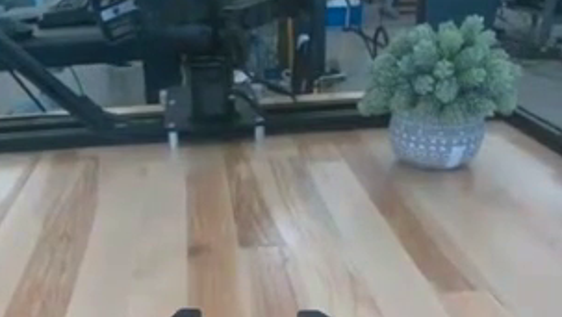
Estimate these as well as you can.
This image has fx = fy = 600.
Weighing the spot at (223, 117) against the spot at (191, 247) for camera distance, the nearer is the spot at (191, 247).
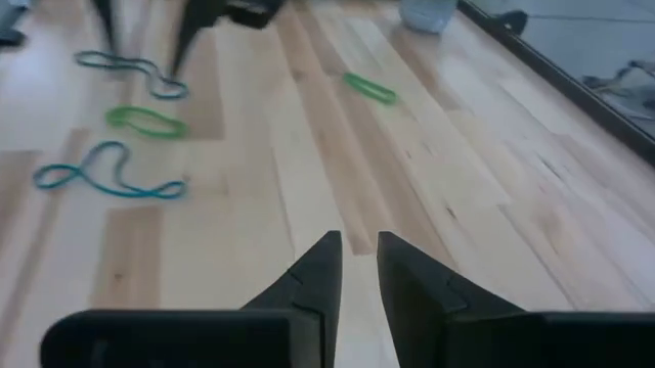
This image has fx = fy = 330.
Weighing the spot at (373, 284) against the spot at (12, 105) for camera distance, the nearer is the spot at (373, 284).
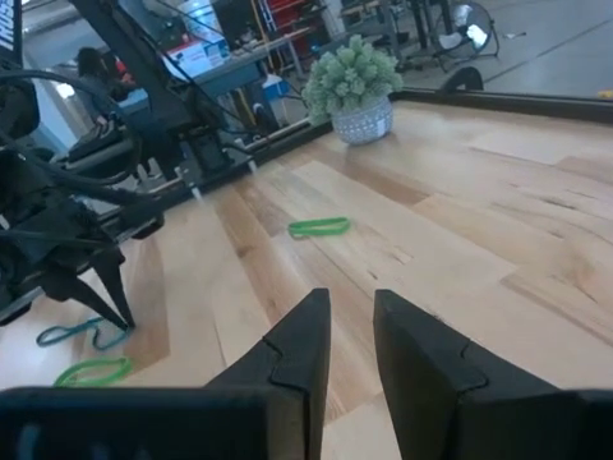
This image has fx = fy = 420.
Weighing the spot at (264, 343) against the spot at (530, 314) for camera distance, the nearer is the spot at (264, 343).
